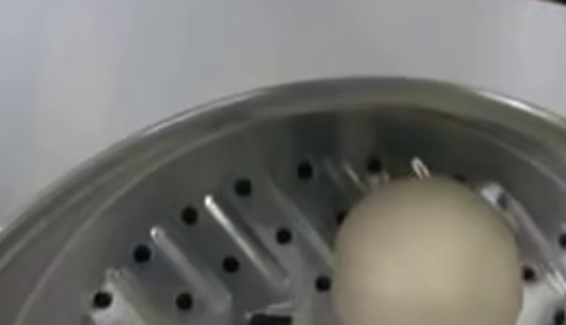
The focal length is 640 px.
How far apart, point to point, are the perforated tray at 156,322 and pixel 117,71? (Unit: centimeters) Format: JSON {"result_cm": 19}
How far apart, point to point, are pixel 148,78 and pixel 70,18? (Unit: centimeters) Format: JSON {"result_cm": 5}
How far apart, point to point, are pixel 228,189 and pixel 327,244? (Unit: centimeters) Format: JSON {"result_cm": 4}
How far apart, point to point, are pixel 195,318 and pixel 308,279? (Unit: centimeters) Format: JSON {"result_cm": 5}
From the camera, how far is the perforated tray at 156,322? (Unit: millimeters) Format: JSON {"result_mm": 259}
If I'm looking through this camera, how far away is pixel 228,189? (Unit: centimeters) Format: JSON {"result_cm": 26}
